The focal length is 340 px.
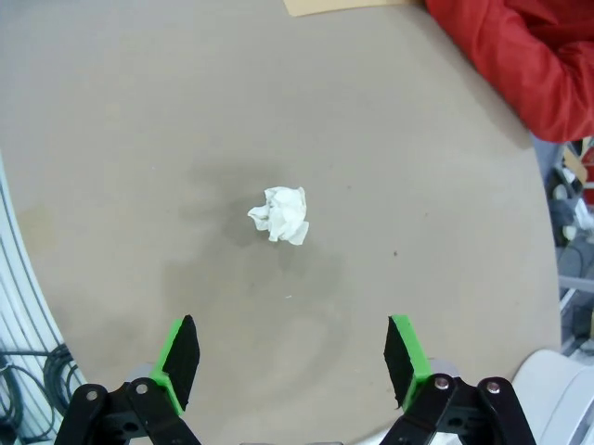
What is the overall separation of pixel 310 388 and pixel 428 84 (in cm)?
34.5

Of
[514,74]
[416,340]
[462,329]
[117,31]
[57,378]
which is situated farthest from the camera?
[57,378]

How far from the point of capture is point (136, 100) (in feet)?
0.88

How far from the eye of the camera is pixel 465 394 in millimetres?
86

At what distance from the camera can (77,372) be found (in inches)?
15.91

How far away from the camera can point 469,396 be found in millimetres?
85

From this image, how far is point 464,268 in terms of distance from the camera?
34.4 centimetres

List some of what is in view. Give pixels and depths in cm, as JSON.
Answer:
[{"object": "crumpled paper", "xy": [278, 213], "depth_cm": 26.7}]

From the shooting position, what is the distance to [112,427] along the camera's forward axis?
3.09 inches

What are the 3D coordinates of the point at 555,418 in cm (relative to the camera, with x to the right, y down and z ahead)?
(31.9, 23.3, 27.7)

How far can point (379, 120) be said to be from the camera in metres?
0.31

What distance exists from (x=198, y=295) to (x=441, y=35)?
38.7 cm

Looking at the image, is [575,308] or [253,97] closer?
[253,97]

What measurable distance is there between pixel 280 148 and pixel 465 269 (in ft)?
0.79

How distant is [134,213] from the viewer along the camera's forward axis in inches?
10.81

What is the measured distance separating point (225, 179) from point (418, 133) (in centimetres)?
19.8

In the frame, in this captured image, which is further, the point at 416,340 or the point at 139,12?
the point at 139,12

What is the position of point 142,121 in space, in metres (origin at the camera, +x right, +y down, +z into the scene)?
(-0.140, -0.098, 0.270)
